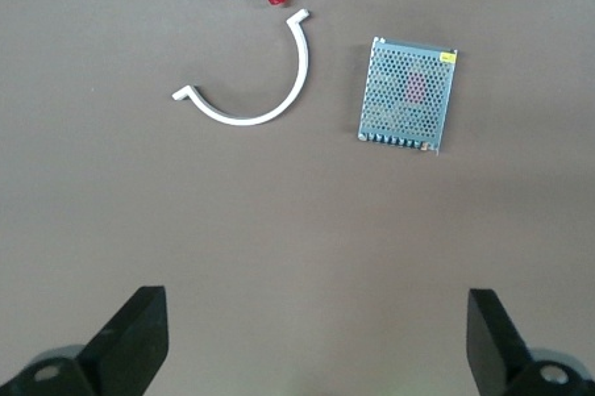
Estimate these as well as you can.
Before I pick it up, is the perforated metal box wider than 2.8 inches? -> yes
